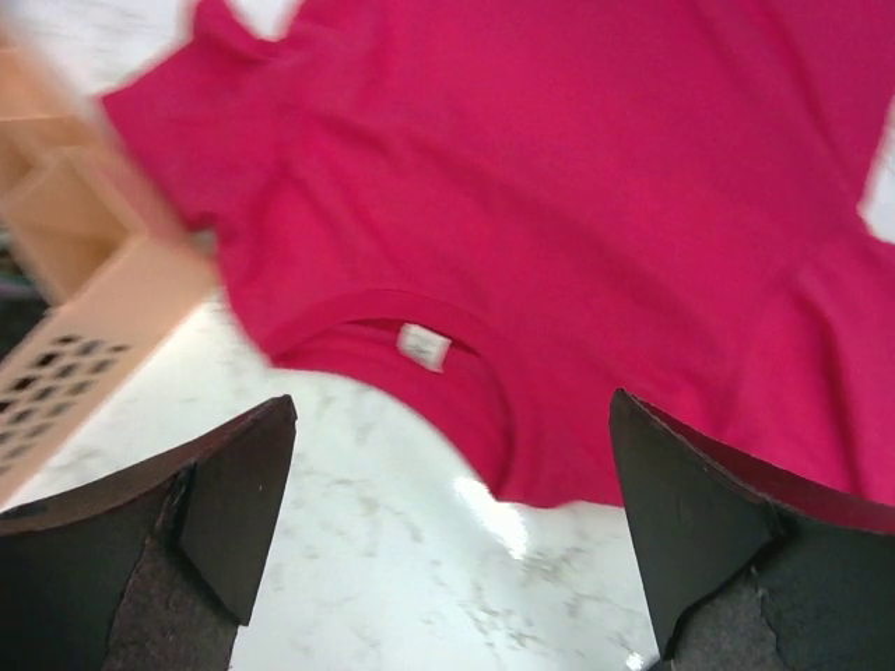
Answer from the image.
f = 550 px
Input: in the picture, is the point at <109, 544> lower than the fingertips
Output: Yes.
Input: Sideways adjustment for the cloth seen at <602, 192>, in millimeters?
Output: Right 96 mm.
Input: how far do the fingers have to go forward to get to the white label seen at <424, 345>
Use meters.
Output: About 0.132 m.
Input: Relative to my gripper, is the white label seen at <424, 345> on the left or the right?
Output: Left.
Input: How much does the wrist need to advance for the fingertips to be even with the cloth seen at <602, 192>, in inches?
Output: About 8.5 in.
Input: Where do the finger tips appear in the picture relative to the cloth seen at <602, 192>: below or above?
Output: Below.
